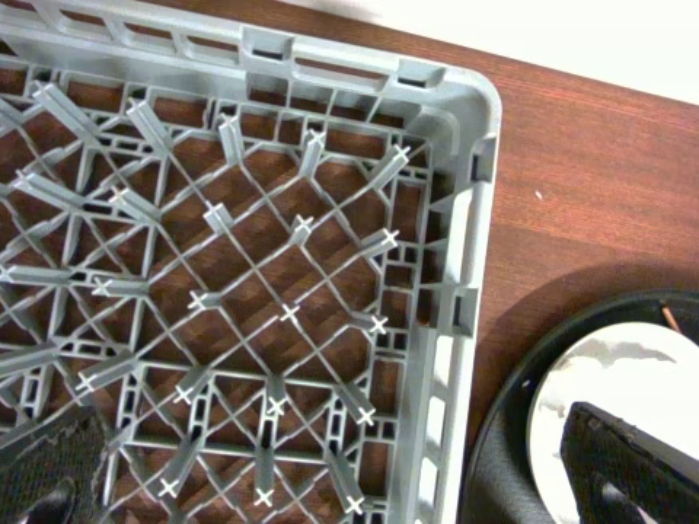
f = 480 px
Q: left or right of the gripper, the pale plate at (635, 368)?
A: Right, I think.
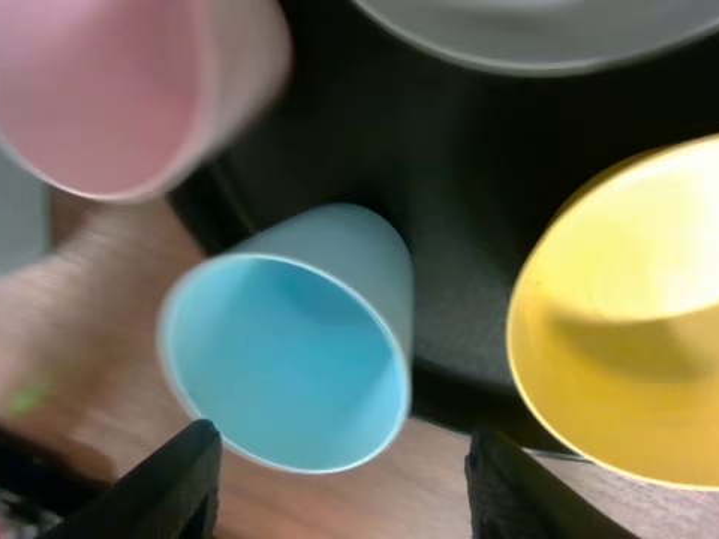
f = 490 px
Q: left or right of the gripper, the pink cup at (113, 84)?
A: Left, I think.
